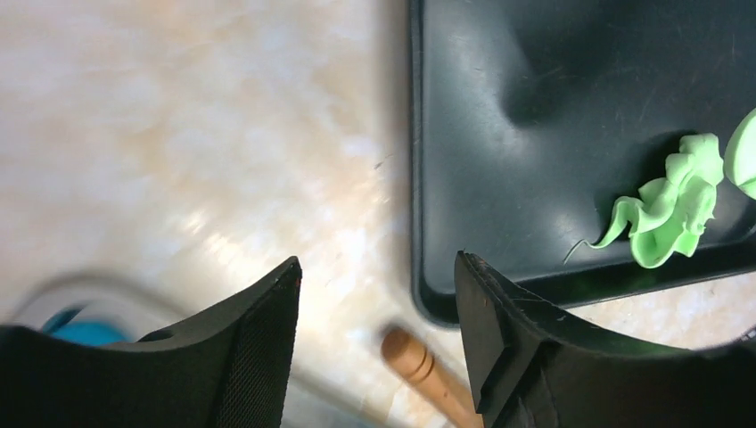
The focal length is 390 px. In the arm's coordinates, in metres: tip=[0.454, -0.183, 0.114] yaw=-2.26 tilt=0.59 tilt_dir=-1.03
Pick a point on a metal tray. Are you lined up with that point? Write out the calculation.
Metal tray: pixel (565, 88)
Spot straight below the gripper: (350, 198)
Offset right in the image ≈ 0.141 m
Offset up in the image ≈ 0.065 m
Image right, in the arm's axes = (cos(yaw), sin(yaw)) = (cos(-2.26), sin(-2.26)) = (-0.636, -0.772)
Image up, in the arm's axes = (-sin(yaw), cos(yaw)) = (0.772, -0.636)
Move = offset right × image right + offset up × image up = 0.141 × (-0.636, -0.772) + 0.065 × (0.772, -0.636) = (-0.039, -0.150) m
Target = tip + move = (0.454, -0.183) + (-0.039, -0.150) = (0.415, -0.333) m
Distance to move = √((-0.039)² + (-0.150)²) = 0.155 m
Lined up (within 0.02 m)? 0.155 ≥ 0.02, so no
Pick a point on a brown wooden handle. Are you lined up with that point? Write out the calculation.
Brown wooden handle: pixel (407, 357)
Spot straight below the gripper: (350, 198)
Offset right in the image ≈ 0.033 m
Offset up in the image ≈ -0.108 m
Image right, in the arm's axes = (cos(yaw), sin(yaw)) = (cos(-2.26), sin(-2.26)) = (-0.636, -0.772)
Image up, in the arm's axes = (-sin(yaw), cos(yaw)) = (0.772, -0.636)
Move = offset right × image right + offset up × image up = 0.033 × (-0.636, -0.772) + (-0.108) × (0.772, -0.636) = (-0.104, 0.043) m
Target = tip + move = (0.454, -0.183) + (-0.104, 0.043) = (0.350, -0.140) m
Distance to move = √((-0.104)² + 0.043²) = 0.113 m
Lined up (within 0.02 m)? 0.113 ≥ 0.02, so no
